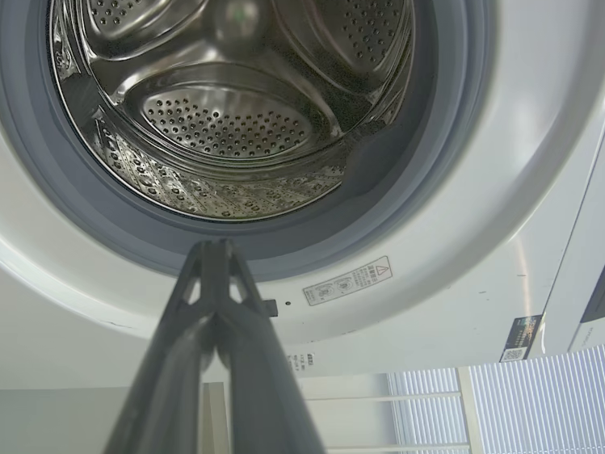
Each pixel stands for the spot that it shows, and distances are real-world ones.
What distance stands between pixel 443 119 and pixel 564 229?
0.438 feet

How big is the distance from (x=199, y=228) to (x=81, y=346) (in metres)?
0.185

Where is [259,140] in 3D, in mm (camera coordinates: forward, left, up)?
(727, 78, 157)

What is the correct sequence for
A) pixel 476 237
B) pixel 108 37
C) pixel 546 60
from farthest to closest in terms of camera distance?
1. pixel 108 37
2. pixel 476 237
3. pixel 546 60

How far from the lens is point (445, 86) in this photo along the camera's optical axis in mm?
284

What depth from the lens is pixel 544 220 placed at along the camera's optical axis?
0.333 meters

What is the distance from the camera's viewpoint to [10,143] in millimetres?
279

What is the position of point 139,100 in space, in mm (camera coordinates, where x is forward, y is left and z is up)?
(666, 287, 226)

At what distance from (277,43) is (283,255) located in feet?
1.389

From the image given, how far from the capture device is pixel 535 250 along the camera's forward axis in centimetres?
34.9

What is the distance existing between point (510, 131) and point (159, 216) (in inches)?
11.88

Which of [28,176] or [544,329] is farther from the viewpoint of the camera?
[544,329]

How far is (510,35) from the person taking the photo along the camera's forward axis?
0.271 meters

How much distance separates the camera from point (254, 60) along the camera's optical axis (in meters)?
0.655

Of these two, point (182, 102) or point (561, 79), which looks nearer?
point (561, 79)

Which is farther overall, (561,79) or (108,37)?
(108,37)

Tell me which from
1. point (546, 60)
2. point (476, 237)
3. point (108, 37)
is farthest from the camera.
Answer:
point (108, 37)

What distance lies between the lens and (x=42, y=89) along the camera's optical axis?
293 millimetres

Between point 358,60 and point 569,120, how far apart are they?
396 millimetres

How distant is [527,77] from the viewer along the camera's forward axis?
0.938 ft

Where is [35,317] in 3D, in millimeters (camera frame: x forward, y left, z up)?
(362, 272, -93)

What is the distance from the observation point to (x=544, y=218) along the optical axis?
13.07 inches

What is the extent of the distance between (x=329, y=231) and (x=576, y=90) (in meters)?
0.191
